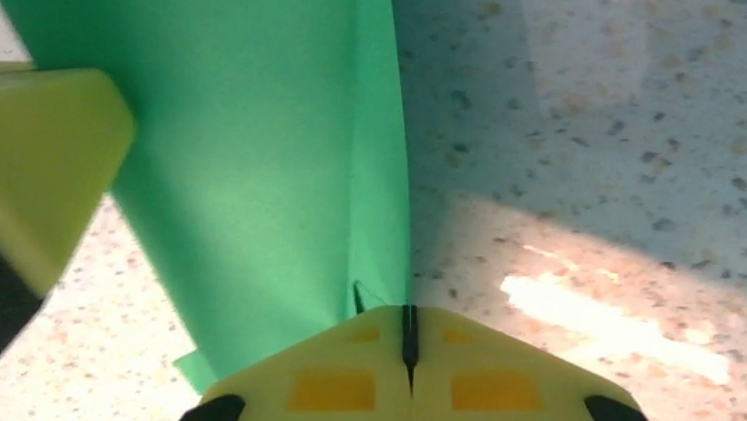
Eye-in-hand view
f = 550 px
Input: To center the paper plane at pixel <248, 73> on the gripper's axis, what sideways and vertical motion is required? [inches]
Output: 1.4 inches left / 1.2 inches up
Input: Estimate how much forward motion is left before the fingertips draw level with the paper plane at pixel <248, 73>. [inches]
Output: About 1.8 inches
